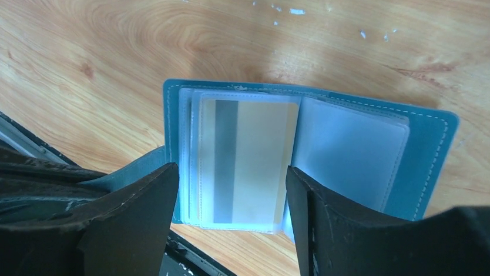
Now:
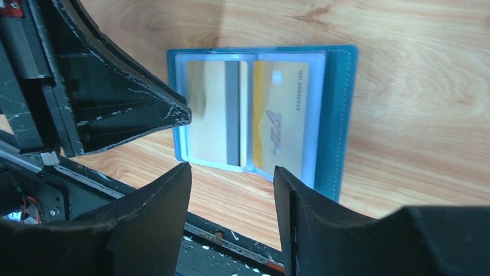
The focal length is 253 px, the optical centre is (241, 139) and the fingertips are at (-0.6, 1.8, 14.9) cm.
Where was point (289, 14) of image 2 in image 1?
[391, 64]
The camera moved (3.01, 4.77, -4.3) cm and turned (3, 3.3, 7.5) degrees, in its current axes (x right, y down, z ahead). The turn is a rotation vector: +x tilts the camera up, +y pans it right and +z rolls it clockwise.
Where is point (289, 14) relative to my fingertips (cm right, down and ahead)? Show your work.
In image 1: (391, 64)
Lens distortion: small
Corrected for the turn = (391, 64) rotated by (-3, -3.3, -7.5) degrees = (360, 63)
Parallax in x = 360 - 289 = 71 px
Pixels from centre = 360 - 241 = 119 px
Depth = (focal length * move right - pixels from centre * move ahead) / parallax = (253 * 3.01 - 119 * (-4.3)) / 71 = (761.53 - (-511.7)) / 71 = 1273.23 / 71 = 17.9 cm
Right of the camera = (x - centre x) * depth / focal length = (289 - 241) * 17.9 / 253 = 3.4 cm
Down from the camera = (y - centre y) * depth / focal length = (14 - 139) * 17.9 / 253 = -8.8 cm
Offset = (right, down, depth) - fingertips = (3.4, -8.8, 17.9) - (-0.6, 1.8, 14.9) = (4.0, -10.6, 3.0) cm
Between the fingers? no
